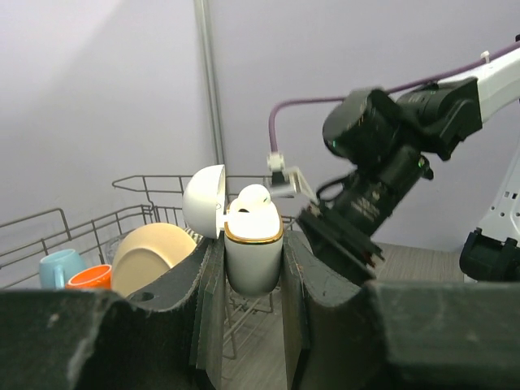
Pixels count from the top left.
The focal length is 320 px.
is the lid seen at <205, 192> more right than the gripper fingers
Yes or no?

no

